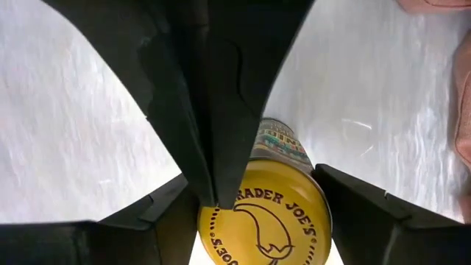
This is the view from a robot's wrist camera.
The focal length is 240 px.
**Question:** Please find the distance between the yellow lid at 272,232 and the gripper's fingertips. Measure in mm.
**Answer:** 30

